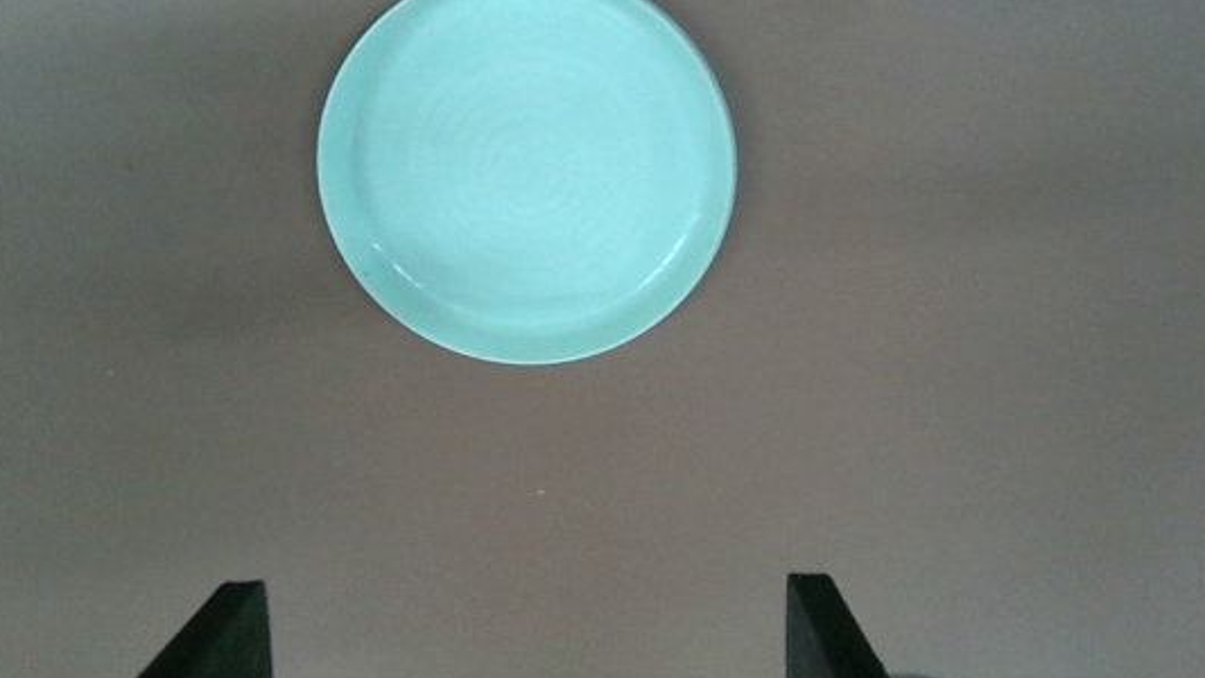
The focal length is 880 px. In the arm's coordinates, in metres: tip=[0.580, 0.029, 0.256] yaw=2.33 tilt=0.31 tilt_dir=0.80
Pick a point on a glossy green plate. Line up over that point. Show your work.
Glossy green plate: at (530, 163)
Spot straight below the gripper: (556, 181)
Error right in the image ≈ -0.011 m
Error up in the image ≈ 0.009 m
Image right, in the arm's axes = (cos(yaw), sin(yaw)) = (cos(2.33), sin(2.33)) = (-0.688, 0.725)
Image up, in the arm's axes = (-sin(yaw), cos(yaw)) = (-0.725, -0.688)
Move = error right · image right + error up · image up = -0.011 · (-0.688, 0.725) + 0.009 · (-0.725, -0.688) = (0.001, -0.014) m
New position = tip + move = (0.580, 0.029) + (0.001, -0.014) = (0.581, 0.015) m
Length of the move = √(0.001² + (-0.014)²) = 0.014 m
Lined up before moving (within 0.02 m)? 0.014 < 0.02, so yes
